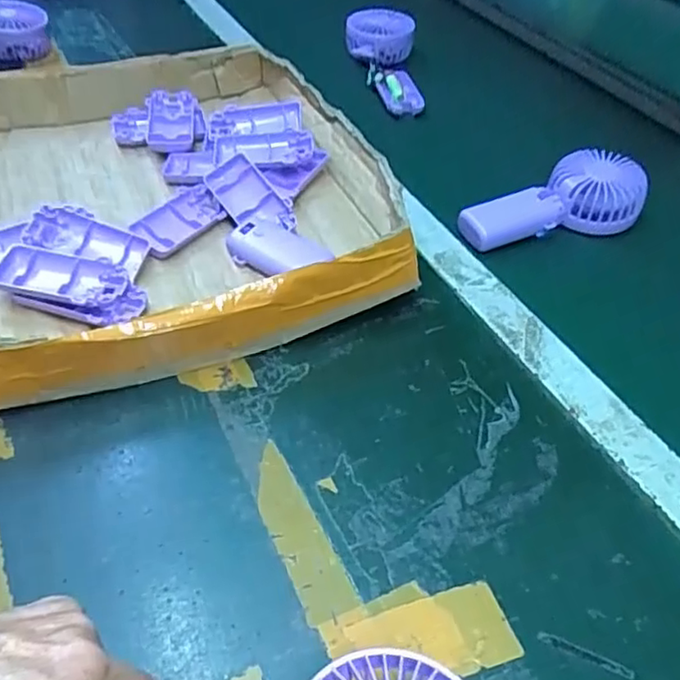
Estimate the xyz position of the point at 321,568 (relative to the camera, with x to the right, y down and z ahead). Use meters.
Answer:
(-0.011, 0.132, 0.362)

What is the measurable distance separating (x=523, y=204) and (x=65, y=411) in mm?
441

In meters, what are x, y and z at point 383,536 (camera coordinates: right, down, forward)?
(0.026, 0.119, 0.380)

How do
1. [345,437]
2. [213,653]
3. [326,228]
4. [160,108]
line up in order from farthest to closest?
[160,108], [326,228], [345,437], [213,653]

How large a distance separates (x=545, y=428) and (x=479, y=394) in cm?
5.1

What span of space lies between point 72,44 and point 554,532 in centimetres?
91.7

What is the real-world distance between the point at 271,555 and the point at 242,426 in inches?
3.90

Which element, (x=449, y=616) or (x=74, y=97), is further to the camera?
(x=74, y=97)

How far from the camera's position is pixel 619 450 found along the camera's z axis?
0.433m

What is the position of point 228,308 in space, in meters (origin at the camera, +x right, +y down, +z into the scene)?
(-0.075, -0.021, 0.429)

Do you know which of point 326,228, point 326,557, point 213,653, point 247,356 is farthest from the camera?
point 326,228

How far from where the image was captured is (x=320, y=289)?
1.497ft

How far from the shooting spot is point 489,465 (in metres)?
0.423

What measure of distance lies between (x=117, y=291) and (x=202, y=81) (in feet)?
1.213

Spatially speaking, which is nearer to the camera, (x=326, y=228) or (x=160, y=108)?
(x=326, y=228)

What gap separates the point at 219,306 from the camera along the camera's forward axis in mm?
425

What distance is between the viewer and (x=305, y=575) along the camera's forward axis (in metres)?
0.358

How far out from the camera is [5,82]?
65.3 cm

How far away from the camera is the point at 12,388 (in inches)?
15.91

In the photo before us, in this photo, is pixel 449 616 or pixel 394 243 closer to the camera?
pixel 449 616

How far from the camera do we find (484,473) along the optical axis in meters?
0.418

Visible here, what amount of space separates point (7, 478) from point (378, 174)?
0.401 meters

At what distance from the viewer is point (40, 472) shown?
0.398m
